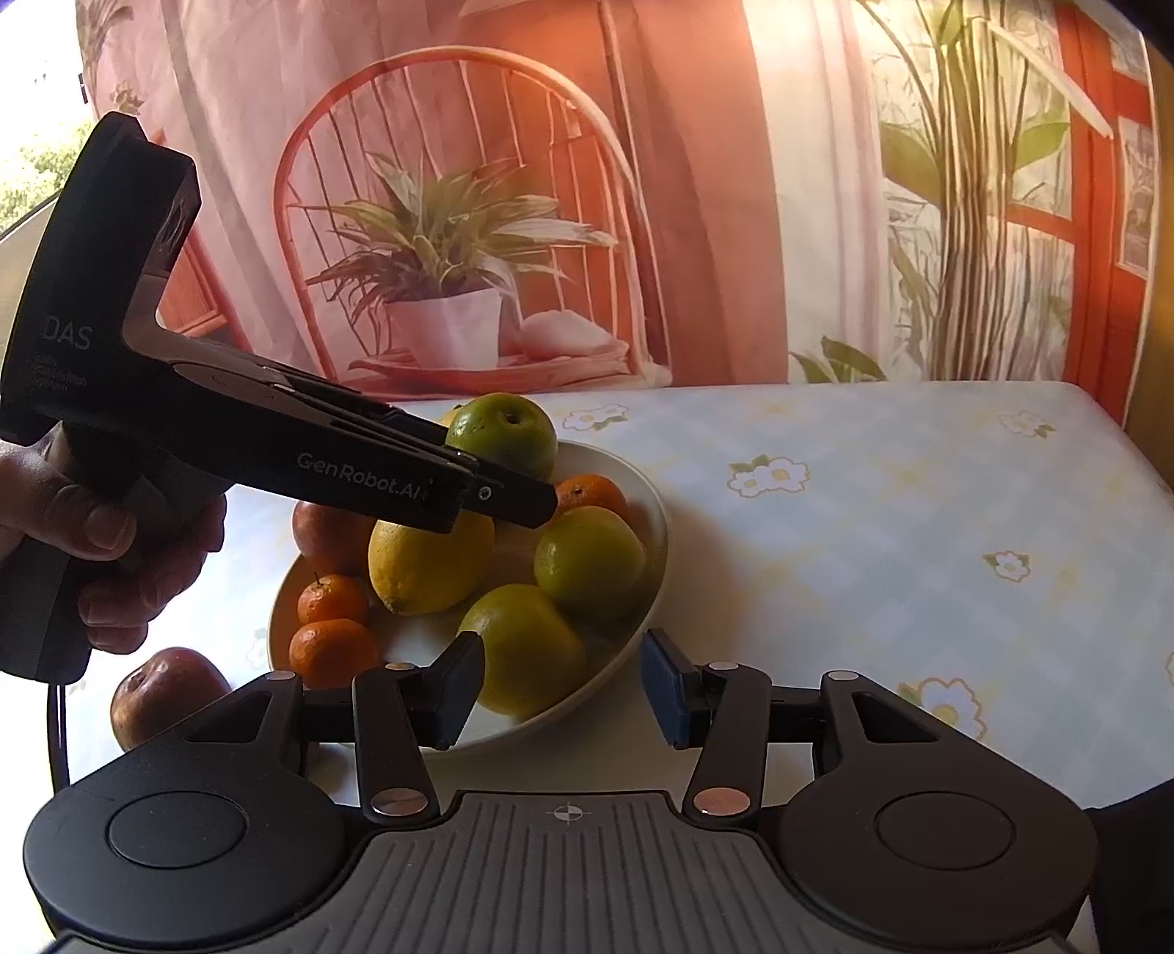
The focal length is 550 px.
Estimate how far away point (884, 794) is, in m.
0.052
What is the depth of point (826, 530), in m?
0.242
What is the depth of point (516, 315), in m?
0.493
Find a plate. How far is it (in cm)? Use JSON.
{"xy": [417, 641], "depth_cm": 24.1}
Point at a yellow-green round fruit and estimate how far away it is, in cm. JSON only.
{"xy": [536, 660], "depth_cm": 17.5}
